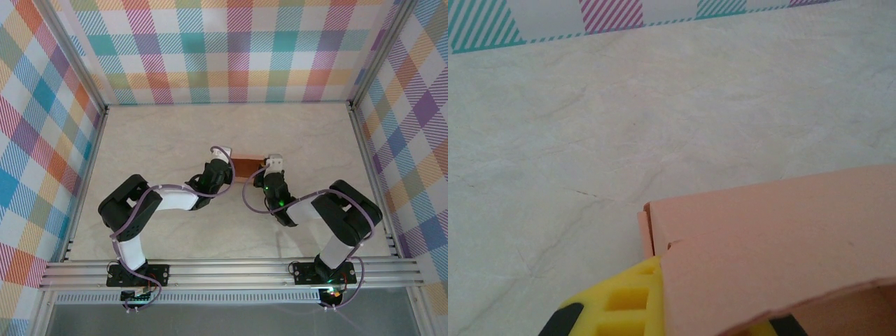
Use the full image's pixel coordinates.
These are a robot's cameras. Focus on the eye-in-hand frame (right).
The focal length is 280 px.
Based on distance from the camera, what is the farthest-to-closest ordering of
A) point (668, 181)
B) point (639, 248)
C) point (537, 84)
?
point (537, 84), point (668, 181), point (639, 248)

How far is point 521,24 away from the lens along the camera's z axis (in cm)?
36.3

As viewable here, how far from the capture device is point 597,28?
1.309 ft

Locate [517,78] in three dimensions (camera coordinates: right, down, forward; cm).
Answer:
(-17.4, -10.4, 31.3)

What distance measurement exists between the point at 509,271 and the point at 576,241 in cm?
4.6

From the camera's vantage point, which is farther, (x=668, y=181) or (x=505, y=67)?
(x=505, y=67)

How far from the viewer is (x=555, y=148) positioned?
9.82 inches

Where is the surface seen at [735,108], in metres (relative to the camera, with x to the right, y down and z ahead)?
(0.071, -0.063, 0.289)

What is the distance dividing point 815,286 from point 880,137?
28.0cm

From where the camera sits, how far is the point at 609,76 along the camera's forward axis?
31.8 cm

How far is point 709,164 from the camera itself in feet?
0.80

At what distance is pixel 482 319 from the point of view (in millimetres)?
165

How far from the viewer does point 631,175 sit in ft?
0.77

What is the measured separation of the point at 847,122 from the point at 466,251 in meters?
0.35

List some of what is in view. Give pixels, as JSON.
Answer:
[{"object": "card wall", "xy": [777, 252]}]

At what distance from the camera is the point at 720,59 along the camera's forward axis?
1.132 ft

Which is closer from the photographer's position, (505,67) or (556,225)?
(556,225)

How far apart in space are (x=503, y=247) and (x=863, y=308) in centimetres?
24.2
